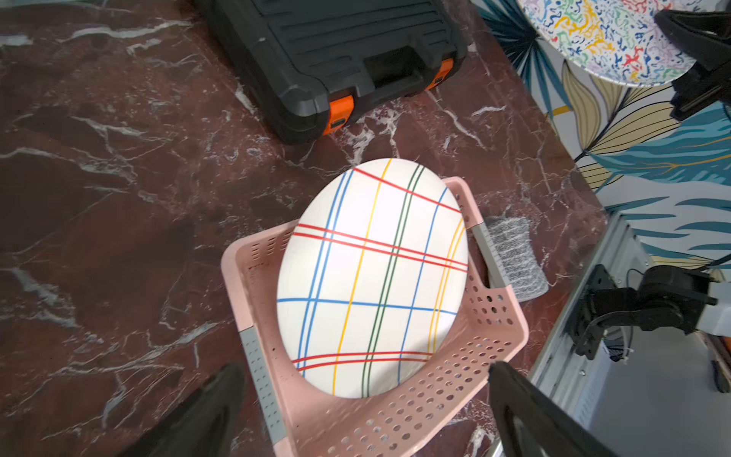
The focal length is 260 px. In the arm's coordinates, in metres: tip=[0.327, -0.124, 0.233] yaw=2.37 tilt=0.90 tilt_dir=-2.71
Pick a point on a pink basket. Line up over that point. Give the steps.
Pink basket: pixel (318, 424)
Where the gripper would land: (292, 345)
Offset right in the image ~ 0.041 m
Offset up in the image ~ -0.076 m
Image right, in the arm's axes = (cos(yaw), sin(yaw)) = (cos(2.37), sin(2.37)) = (-0.717, 0.697)
Image up, in the arm's axes = (-sin(yaw), cos(yaw)) = (-0.697, -0.717)
Move = offset right * image right + offset up * image up = 0.041 * (-0.717, 0.697) + (-0.076) * (-0.697, -0.717) = (0.024, 0.083) m
Target = tip + move = (0.327, -0.124) + (0.024, 0.083) = (0.351, -0.041) m
Length of the move = sqrt(0.024**2 + 0.083**2) = 0.086 m
Lined up before the move (within 0.02 m)? 0.086 >= 0.02, so no
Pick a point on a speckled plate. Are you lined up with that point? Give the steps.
Speckled plate: pixel (607, 35)
Where the gripper would land: (292, 345)
Offset right in the image ~ 0.268 m
Offset up in the image ~ 0.281 m
Image right, in the arm's axes = (cos(yaw), sin(yaw)) = (cos(2.37), sin(2.37)) = (-0.717, 0.697)
Image up, in the arm's axes = (-sin(yaw), cos(yaw)) = (-0.697, -0.717)
Move = offset right * image right + offset up * image up = 0.268 * (-0.717, 0.697) + 0.281 * (-0.697, -0.717) = (-0.388, -0.015) m
Target = tip + move = (0.327, -0.124) + (-0.388, -0.015) = (-0.061, -0.139) m
Length of the move = sqrt((-0.388)**2 + (-0.015)**2) = 0.388 m
Lined up (within 0.02 m)? 0.388 >= 0.02, so no
